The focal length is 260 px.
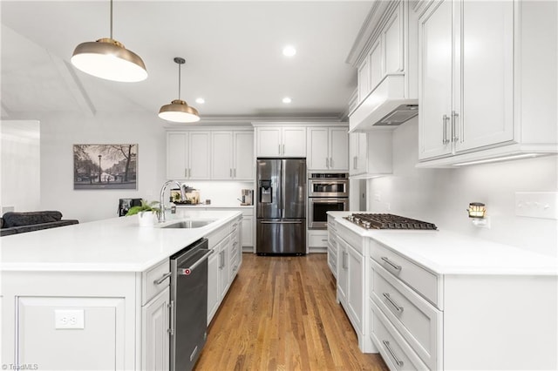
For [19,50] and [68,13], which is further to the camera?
[19,50]

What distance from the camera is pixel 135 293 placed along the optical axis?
114 cm

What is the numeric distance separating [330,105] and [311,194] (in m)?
1.67

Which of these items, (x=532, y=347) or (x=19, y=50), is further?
(x=19, y=50)

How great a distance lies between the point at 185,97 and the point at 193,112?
6.07 feet

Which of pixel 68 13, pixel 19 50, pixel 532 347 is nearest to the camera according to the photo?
pixel 532 347

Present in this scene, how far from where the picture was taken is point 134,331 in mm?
1140

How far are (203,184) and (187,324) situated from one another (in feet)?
14.2

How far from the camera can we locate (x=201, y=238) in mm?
1953

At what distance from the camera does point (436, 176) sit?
6.82 ft

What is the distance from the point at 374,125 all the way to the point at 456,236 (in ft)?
4.57

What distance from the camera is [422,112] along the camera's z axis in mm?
1733

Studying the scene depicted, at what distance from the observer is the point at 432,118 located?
63.0 inches

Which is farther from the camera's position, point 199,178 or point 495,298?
point 199,178

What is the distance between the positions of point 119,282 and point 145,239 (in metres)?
0.52

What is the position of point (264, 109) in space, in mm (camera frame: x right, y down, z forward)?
(-280, -1483, 5074)

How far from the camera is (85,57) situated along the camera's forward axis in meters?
1.64

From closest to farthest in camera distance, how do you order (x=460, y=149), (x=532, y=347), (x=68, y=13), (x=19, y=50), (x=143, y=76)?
1. (x=532, y=347)
2. (x=460, y=149)
3. (x=143, y=76)
4. (x=68, y=13)
5. (x=19, y=50)

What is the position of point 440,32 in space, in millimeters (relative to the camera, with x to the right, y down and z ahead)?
(934, -884, 1508)

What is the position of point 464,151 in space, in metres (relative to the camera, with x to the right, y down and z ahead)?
(0.94, -0.17, 1.33)

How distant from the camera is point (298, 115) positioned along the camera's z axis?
5391 mm

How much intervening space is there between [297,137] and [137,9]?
127 inches

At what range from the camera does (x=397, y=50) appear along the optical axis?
6.31 feet
